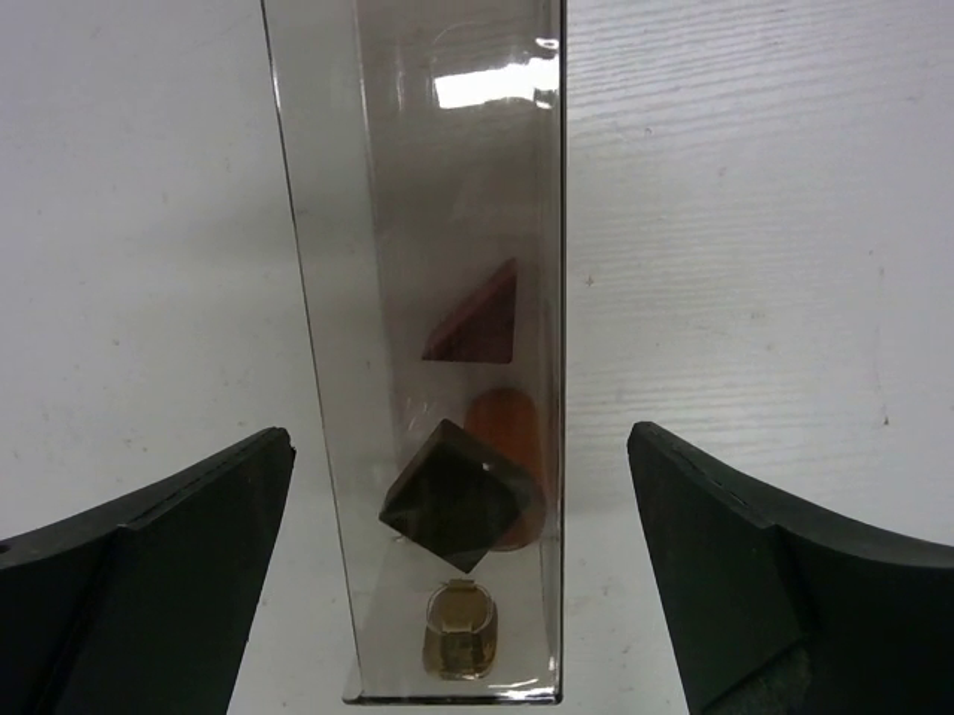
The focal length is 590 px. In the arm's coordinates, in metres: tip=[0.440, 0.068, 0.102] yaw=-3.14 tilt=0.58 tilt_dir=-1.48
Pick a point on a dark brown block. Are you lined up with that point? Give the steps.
Dark brown block: pixel (482, 319)
Going straight down, the gripper lands at: (459, 435)
Error right in the picture ≈ 0.003 m
Error up in the picture ≈ 0.015 m
Picture right, in the arm's axes = (cos(yaw), sin(yaw)) = (cos(-3.14), sin(-3.14)) = (-1.000, -0.002)
Picture up, in the arm's axes = (-sin(yaw), cos(yaw)) = (0.002, -1.000)
Move = error right * picture right + error up * picture up = 0.003 * (-1.000, -0.002) + 0.015 * (0.002, -1.000) = (-0.003, -0.015) m
Goal = tip + move = (0.440, 0.068) + (-0.003, -0.015) = (0.437, 0.053) m
Distance to move = sqrt((-0.003)^2 + (-0.015)^2) = 0.015 m
Lined up (within 0.02 m)? 0.015 < 0.02, so yes
